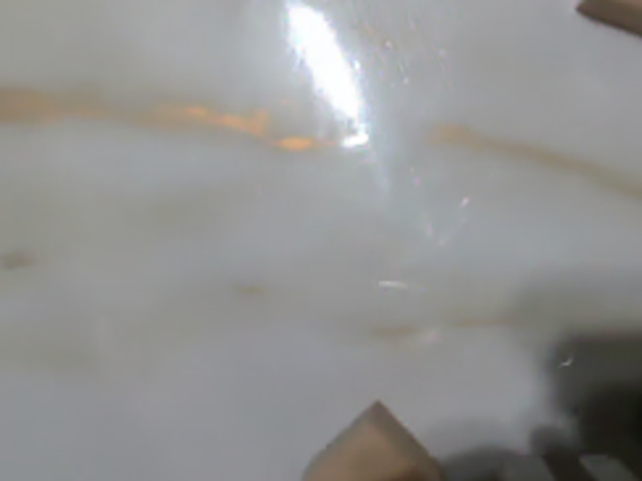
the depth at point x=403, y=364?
35.8 centimeters
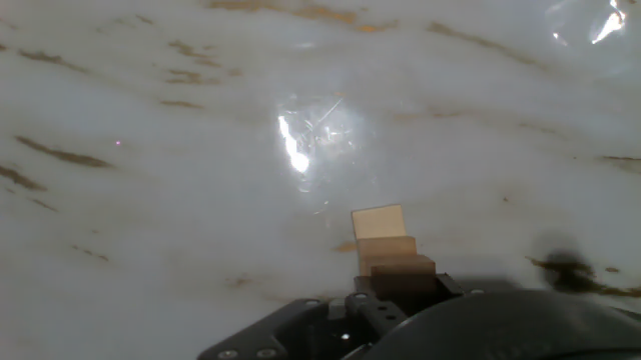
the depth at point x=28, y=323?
29.9 centimeters
